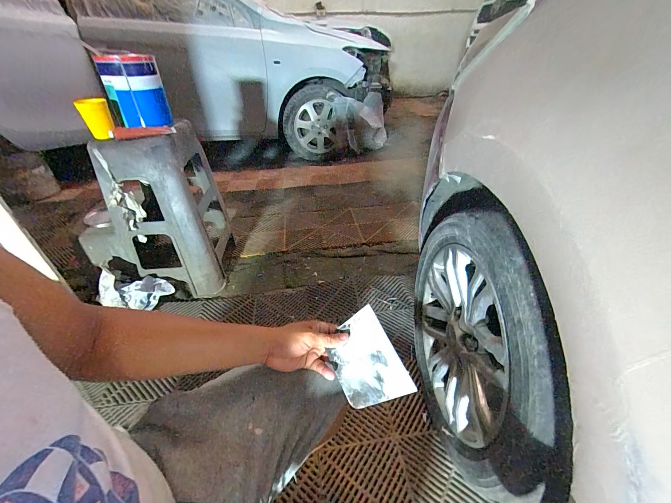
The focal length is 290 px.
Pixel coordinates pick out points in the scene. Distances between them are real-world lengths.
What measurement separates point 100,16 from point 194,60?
1.709 ft

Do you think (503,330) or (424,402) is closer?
(503,330)

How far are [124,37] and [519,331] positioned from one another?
2.503 m

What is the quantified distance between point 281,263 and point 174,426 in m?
0.943

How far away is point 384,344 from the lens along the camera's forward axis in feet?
1.514

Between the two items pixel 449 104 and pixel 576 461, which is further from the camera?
pixel 449 104

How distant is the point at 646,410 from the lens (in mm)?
230

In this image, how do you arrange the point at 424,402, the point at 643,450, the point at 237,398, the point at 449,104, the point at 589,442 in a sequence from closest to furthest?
the point at 643,450 → the point at 589,442 → the point at 237,398 → the point at 449,104 → the point at 424,402

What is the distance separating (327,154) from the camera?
239.6cm

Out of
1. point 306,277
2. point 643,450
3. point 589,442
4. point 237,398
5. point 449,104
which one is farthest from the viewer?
point 306,277

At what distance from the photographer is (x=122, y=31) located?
1.766m

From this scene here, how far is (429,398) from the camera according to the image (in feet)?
2.587

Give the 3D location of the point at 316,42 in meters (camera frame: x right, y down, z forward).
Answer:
(-0.120, -1.336, 1.853)

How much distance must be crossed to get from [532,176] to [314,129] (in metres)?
2.069

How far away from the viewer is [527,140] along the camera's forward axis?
374mm

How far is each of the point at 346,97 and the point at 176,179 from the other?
1.558 metres

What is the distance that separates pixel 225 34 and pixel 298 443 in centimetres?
231.8

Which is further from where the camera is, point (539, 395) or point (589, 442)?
point (539, 395)

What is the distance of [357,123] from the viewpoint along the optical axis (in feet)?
7.369

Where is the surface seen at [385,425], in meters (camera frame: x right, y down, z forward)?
(0.129, 0.449, 0.746)

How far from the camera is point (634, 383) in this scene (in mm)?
237

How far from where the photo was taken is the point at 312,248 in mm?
1408

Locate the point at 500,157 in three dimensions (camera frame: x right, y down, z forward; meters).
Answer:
(0.241, -0.137, 0.423)
